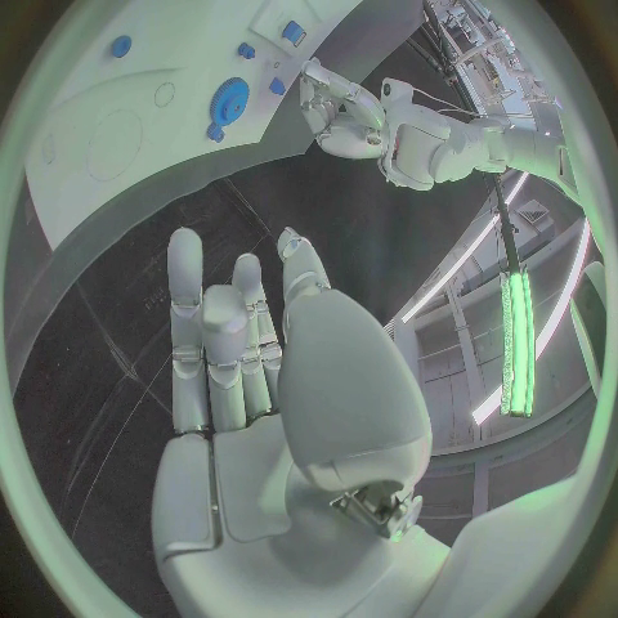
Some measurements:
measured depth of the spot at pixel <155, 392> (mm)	471
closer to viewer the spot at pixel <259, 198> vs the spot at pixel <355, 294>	spot at pixel <259, 198>
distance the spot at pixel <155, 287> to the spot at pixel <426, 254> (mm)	1550
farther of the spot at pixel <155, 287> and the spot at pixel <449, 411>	spot at pixel <449, 411>
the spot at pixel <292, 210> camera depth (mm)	913
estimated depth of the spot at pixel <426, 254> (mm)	1017
